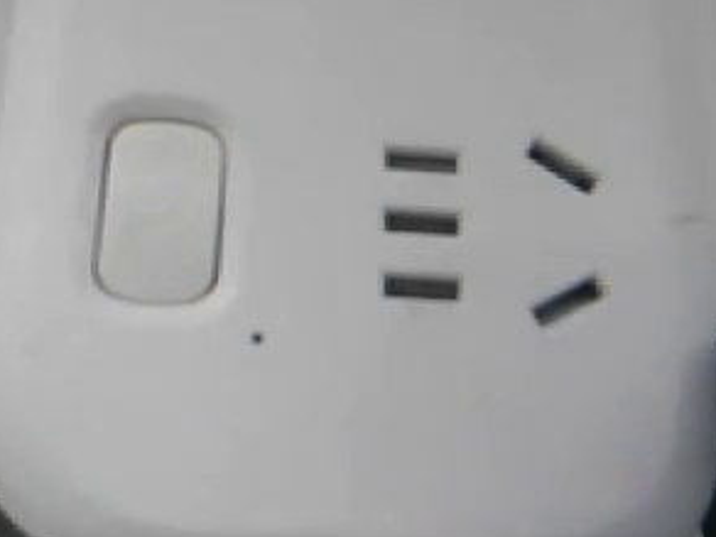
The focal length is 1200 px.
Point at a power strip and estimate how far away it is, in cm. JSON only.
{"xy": [346, 312], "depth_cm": 11.3}
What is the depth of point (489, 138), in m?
0.12
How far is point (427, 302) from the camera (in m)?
0.11
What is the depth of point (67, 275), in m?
0.11
